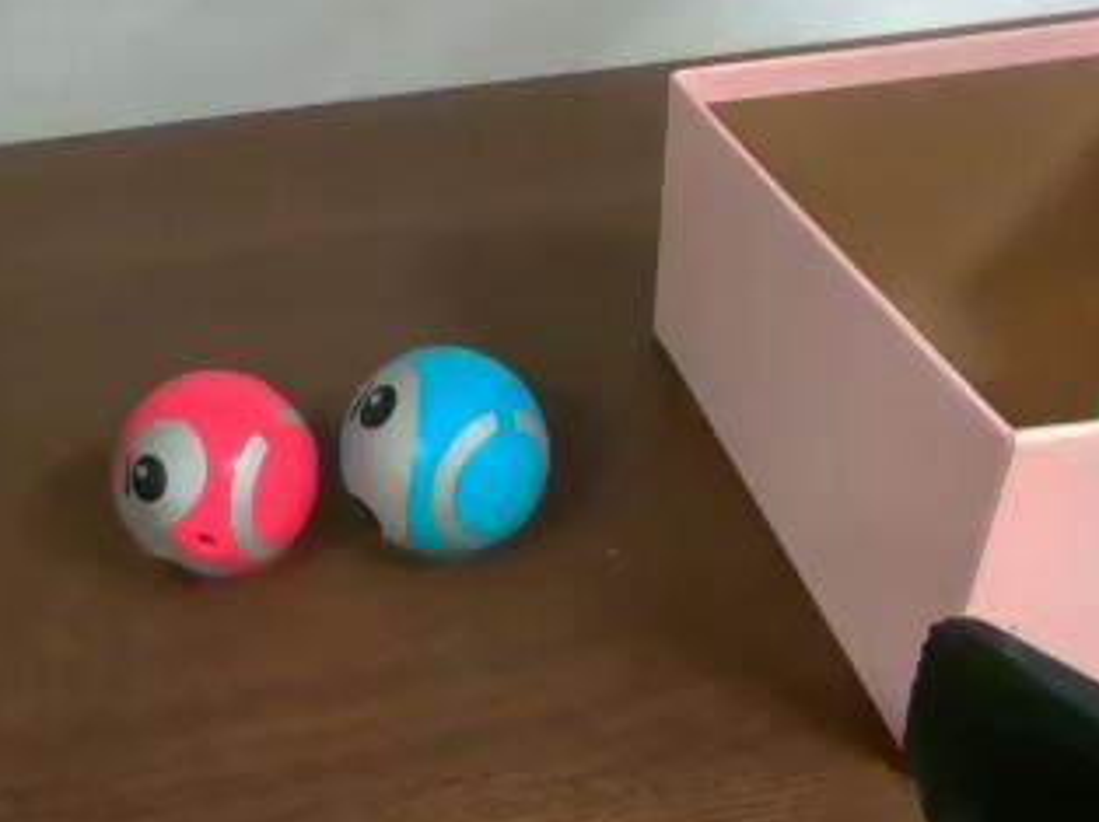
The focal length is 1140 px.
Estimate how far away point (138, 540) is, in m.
0.318
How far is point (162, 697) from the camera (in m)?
0.301
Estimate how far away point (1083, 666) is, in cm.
24.8
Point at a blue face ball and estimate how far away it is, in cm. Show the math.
Location: (442, 442)
Edge pixels: (344, 449), (547, 449)
Size in the image = 547 − 344 = 203 px
Actual size ≈ 5.6 cm
Depth = focal length × actual size / size in the image = 1140 × 5.6 / 203 = 31.4 cm
